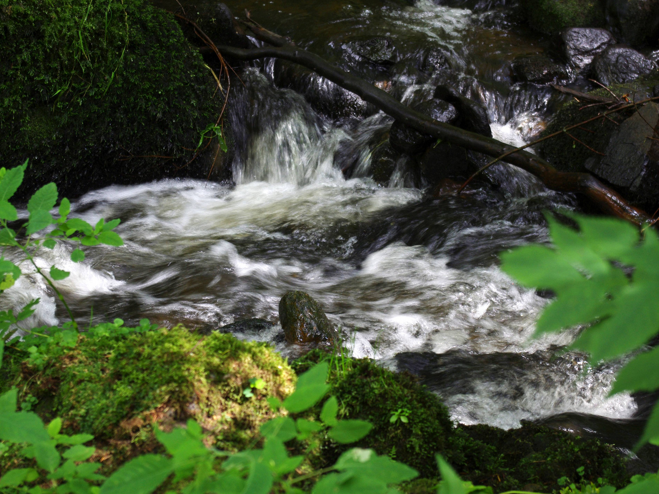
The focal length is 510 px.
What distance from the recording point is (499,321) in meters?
3.91

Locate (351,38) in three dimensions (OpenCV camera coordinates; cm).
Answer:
(37, -347, 849)

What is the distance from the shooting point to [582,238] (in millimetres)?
749

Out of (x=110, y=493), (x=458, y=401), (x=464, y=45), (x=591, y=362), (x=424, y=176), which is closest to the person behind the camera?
(x=591, y=362)

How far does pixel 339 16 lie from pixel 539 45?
3.58 metres

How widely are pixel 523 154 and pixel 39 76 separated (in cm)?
516

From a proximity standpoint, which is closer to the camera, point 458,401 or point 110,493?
point 110,493

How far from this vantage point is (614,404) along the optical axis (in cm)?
283

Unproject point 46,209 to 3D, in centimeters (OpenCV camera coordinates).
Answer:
(-90, -12, 160)

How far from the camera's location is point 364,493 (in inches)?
34.1

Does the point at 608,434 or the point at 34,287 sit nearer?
the point at 608,434

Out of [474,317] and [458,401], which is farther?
[474,317]

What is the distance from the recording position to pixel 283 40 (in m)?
7.01

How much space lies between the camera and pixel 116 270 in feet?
14.5

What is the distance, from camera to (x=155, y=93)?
598 cm

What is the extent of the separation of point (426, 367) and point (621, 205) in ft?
9.33

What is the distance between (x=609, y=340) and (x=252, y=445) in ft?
2.36

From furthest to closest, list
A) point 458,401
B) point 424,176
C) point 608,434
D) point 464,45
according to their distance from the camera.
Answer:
1. point 464,45
2. point 424,176
3. point 458,401
4. point 608,434

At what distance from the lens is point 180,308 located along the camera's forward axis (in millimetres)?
3716

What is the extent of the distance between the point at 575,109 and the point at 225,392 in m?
5.94

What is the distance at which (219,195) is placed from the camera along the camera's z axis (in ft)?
21.3

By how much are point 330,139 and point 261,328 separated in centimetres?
462

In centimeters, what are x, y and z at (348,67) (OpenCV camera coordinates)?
(29, -285, 808)
